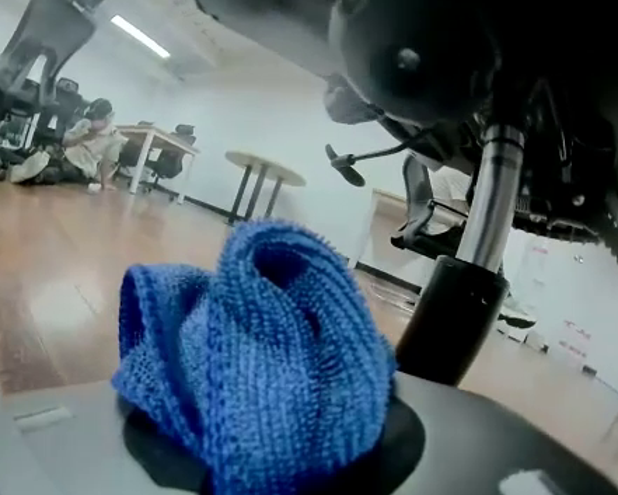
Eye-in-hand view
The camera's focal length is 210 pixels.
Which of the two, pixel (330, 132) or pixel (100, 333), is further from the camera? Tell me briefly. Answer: When pixel (330, 132) and pixel (100, 333) are compared by camera distance, the farther is pixel (330, 132).
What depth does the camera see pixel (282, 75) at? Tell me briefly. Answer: Measured from the camera, pixel (282, 75) is 269 cm away.
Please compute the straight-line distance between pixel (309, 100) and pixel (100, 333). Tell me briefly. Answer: Taking depth into account, pixel (309, 100) and pixel (100, 333) are 330 cm apart.
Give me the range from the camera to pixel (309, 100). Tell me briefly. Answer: From the lens, pixel (309, 100) is about 264 cm away.
